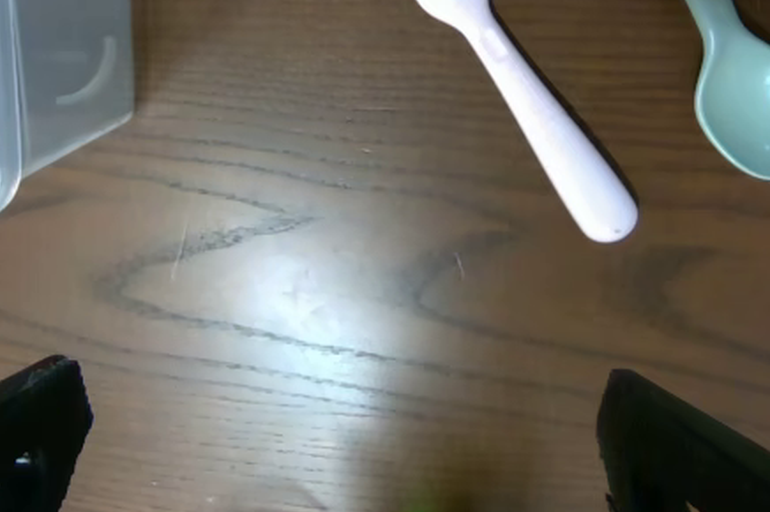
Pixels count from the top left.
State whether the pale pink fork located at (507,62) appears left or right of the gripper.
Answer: The lateral correction needed for the pale pink fork located at (507,62) is to the right.
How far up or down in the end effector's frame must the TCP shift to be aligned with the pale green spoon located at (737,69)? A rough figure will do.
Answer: In the gripper frame, the vertical correction needed to align with the pale green spoon located at (737,69) is 3 cm up.
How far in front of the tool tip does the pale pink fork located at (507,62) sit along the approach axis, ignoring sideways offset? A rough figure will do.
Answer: The approach depth from the fingertips to the pale pink fork located at (507,62) is about 14 cm.
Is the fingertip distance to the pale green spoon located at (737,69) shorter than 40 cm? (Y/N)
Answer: Y
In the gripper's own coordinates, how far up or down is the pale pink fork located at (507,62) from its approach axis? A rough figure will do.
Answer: Measured in the wrist cam image, the pale pink fork located at (507,62)'s vertical distance from the end effector's aim line is 3 cm up.
